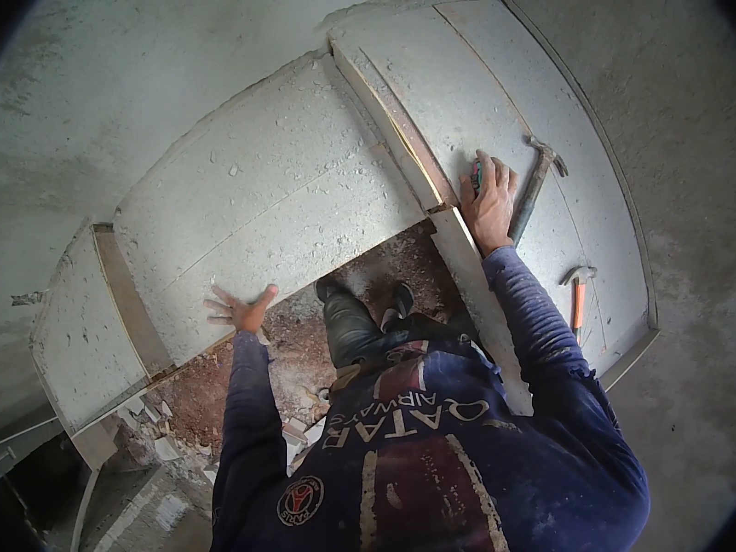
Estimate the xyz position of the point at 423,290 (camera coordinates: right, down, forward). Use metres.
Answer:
(0.272, 0.072, 1.384)

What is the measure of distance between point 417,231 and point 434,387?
1058 mm

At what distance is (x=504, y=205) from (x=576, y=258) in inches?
9.99

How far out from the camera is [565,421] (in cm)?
21.2

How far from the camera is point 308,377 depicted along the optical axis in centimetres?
144.9

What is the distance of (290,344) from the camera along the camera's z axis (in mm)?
1428

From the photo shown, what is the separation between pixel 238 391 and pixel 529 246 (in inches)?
23.61

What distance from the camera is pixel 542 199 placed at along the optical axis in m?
0.482

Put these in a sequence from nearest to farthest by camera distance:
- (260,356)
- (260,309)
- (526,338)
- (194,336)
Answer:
(526,338)
(260,356)
(260,309)
(194,336)

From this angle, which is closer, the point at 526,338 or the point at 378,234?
the point at 526,338

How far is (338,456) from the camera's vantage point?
22.8cm

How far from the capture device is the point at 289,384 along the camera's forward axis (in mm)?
1455

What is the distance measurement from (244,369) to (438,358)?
0.335 meters

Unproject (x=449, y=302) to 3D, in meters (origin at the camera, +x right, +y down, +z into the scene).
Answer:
(0.410, 0.132, 1.376)

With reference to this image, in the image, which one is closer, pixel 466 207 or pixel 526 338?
pixel 526 338

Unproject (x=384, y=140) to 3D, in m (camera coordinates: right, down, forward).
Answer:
(0.034, -0.299, 0.574)

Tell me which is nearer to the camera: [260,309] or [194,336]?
[260,309]

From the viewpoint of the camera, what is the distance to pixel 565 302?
1.663 feet

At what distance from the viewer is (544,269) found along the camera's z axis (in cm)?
49.9

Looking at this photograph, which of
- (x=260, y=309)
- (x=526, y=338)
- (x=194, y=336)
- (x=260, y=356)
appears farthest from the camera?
(x=194, y=336)

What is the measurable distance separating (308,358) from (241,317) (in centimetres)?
96.7

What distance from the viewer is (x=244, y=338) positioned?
20.02 inches

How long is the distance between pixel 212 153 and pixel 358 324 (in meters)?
0.588
